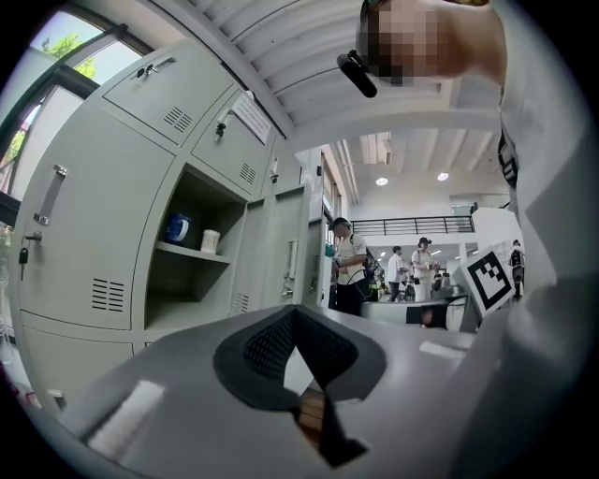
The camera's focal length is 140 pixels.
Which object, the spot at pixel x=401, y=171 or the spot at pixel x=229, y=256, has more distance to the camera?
the spot at pixel x=401, y=171
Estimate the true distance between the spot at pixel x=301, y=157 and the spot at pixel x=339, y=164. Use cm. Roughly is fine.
311cm
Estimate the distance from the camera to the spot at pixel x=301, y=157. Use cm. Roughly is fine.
207cm
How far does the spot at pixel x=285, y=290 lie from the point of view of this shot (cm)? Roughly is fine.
30cm
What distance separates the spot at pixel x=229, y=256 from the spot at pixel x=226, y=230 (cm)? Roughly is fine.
12cm
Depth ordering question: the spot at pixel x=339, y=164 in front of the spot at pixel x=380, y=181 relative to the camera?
yes
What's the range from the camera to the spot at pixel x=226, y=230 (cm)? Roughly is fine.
51cm
